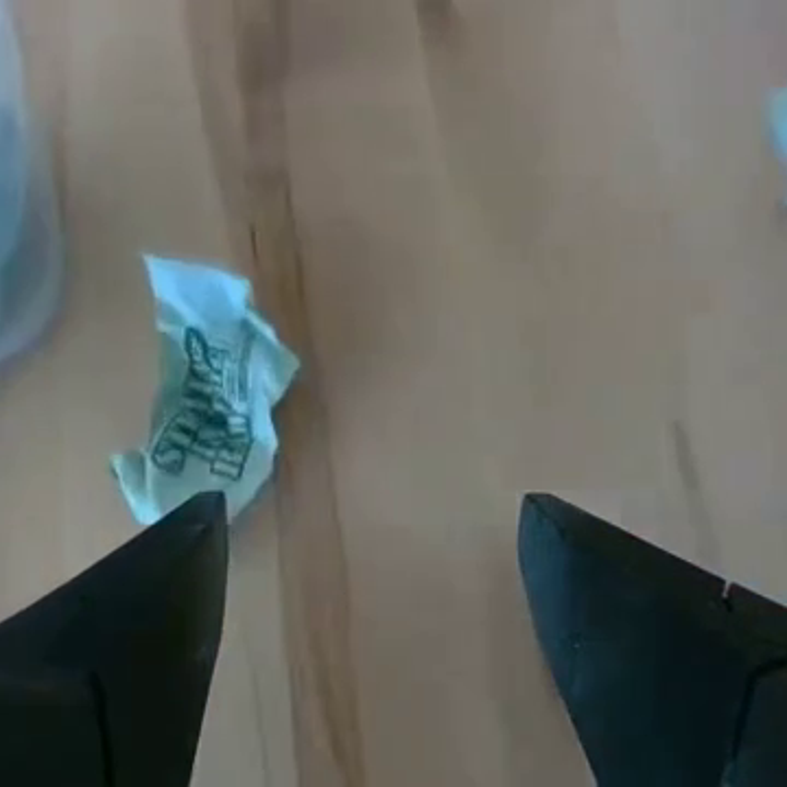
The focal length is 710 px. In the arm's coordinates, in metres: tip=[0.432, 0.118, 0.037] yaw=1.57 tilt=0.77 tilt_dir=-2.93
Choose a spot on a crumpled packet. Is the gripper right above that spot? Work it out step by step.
Crumpled packet: pixel (202, 412)
Going straight down, the gripper lands at: (393, 551)
Error right in the image ≈ -0.035 m
Error up in the image ≈ 0.026 m
Image right, in the arm's axes = (cos(yaw), sin(yaw)) = (cos(1.57), sin(1.57)) = (0.001, 1.000)
Image up, in the arm's axes = (-sin(yaw), cos(yaw)) = (-1.000, 0.001)
Move = error right × image right + error up × image up = -0.035 × (0.001, 1.000) + 0.026 × (-1.000, 0.001) = (-0.026, -0.035) m
New position = tip + move = (0.432, 0.118) + (-0.026, -0.035) = (0.406, 0.083) m
Length of the move = √((-0.026)² + (-0.035)²) = 0.044 m
Lined up (within 0.02 m)? 0.044 ≥ 0.02, so no
